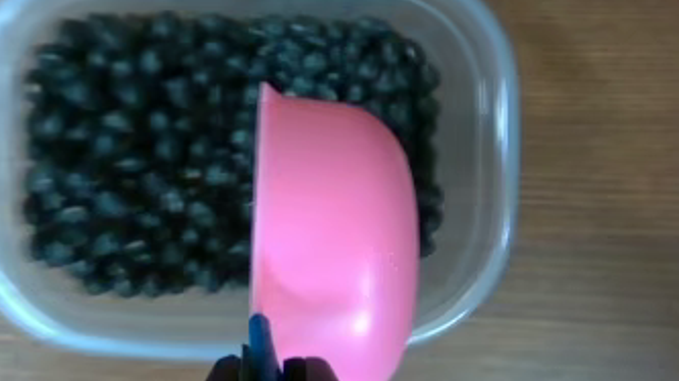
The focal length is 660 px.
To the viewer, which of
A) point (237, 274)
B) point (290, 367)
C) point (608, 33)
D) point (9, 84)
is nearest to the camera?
point (290, 367)

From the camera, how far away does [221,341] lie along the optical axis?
0.659 ft

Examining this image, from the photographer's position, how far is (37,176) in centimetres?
19.2

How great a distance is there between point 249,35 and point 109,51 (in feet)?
0.16

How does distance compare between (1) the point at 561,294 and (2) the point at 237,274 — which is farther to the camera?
(1) the point at 561,294

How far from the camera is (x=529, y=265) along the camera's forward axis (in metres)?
0.28

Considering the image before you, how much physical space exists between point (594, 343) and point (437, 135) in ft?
0.41

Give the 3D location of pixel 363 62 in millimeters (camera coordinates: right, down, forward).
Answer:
(8, -44, 224)

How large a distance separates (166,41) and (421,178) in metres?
0.10

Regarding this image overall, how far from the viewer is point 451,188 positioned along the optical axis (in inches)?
8.80

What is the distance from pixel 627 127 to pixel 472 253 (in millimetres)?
114

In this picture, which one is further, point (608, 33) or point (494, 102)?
point (608, 33)

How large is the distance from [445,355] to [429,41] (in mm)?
133

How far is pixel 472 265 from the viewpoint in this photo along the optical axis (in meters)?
0.20

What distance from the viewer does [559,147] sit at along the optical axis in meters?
0.28

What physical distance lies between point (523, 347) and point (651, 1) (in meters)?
0.15

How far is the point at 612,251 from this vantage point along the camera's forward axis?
28.5 centimetres

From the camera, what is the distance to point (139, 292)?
20.8 cm

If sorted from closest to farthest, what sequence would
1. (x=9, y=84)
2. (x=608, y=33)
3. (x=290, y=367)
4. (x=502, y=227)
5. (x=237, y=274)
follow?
(x=290, y=367), (x=9, y=84), (x=502, y=227), (x=237, y=274), (x=608, y=33)

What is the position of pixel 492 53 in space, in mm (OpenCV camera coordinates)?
(44, -40, 194)

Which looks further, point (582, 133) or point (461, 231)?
point (582, 133)

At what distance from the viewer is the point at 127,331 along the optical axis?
0.20 meters

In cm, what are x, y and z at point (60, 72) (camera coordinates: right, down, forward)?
(-8.6, -3.6, 19.4)
